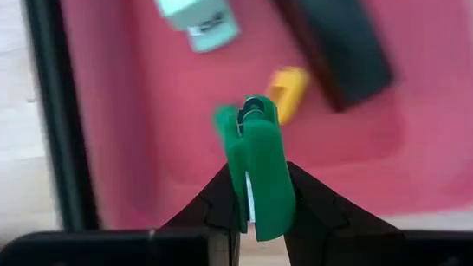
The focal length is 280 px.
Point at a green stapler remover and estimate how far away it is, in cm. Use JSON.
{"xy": [255, 165], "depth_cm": 6.6}
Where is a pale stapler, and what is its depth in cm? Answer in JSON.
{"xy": [190, 1], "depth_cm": 14.5}
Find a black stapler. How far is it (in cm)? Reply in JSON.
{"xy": [324, 31], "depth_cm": 13.9}
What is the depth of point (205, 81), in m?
0.203
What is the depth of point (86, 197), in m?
0.211
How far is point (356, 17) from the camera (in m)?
0.133
